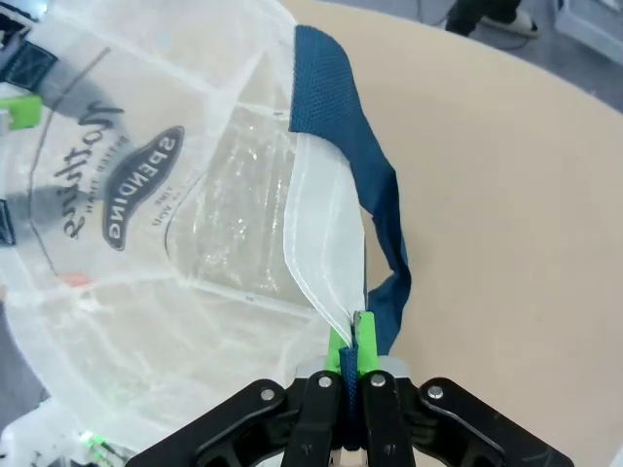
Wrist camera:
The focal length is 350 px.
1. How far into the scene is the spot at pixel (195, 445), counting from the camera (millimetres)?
70 millimetres.
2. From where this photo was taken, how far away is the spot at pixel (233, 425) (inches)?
3.1 inches.
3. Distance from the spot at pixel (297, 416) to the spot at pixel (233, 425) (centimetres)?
1.8 centimetres.
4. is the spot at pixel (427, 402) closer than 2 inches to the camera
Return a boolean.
False
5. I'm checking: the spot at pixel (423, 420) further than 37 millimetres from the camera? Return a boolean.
True
